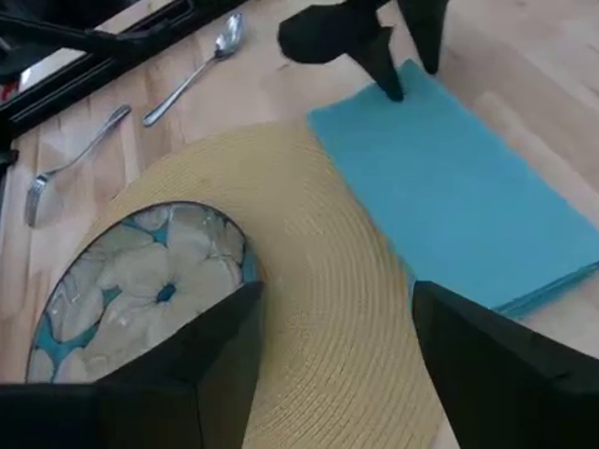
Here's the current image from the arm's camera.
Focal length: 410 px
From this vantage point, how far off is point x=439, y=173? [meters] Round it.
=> 0.30 meters
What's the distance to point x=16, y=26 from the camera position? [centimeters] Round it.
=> 49 centimeters
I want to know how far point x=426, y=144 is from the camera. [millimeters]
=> 316 millimeters
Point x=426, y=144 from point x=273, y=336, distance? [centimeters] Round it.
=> 19 centimeters
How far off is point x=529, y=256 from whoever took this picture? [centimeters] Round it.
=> 24 centimeters
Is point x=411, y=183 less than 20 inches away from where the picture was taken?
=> Yep
